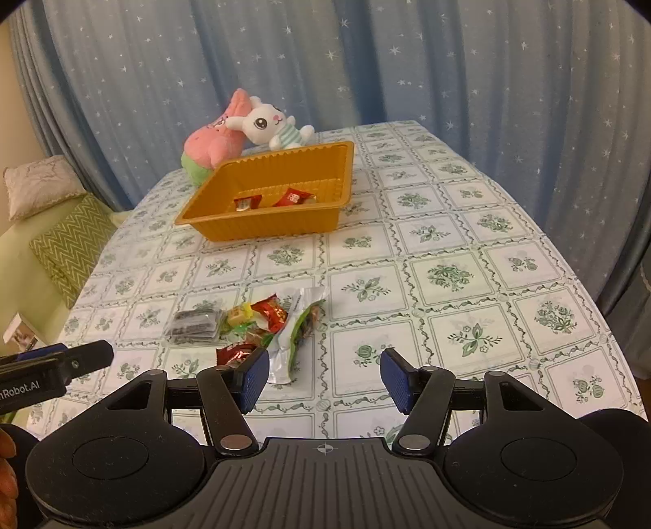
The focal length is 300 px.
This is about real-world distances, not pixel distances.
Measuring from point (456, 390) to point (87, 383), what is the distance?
0.444 meters

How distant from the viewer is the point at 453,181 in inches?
18.58

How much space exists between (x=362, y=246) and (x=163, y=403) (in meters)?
0.351

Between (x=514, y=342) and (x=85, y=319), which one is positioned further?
(x=85, y=319)

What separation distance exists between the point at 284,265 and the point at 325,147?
25.0cm

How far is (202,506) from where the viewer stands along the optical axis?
0.122 feet

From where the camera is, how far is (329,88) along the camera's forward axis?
0.721 metres

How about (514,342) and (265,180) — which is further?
(265,180)

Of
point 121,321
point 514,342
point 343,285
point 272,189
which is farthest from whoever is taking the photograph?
point 272,189

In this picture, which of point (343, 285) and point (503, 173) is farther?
point (503, 173)

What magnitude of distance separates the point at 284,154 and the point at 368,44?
506 millimetres

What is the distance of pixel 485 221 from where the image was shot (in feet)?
1.268

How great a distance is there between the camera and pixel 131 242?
54.8 centimetres

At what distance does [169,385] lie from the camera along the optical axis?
80 millimetres

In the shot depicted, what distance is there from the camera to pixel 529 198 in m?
0.814

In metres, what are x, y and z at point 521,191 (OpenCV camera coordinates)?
(0.647, -0.297, 0.816)

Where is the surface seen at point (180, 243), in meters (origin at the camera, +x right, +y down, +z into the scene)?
(-0.260, -0.069, 0.502)

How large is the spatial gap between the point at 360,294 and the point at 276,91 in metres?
0.793

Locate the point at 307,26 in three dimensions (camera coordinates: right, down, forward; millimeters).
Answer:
(-45, -679, 596)

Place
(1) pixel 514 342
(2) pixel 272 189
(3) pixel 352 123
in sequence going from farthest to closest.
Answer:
(3) pixel 352 123 > (2) pixel 272 189 > (1) pixel 514 342

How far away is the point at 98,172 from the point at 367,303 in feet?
4.946

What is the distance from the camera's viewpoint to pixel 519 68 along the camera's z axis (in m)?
0.557

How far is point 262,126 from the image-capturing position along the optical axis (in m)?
0.596
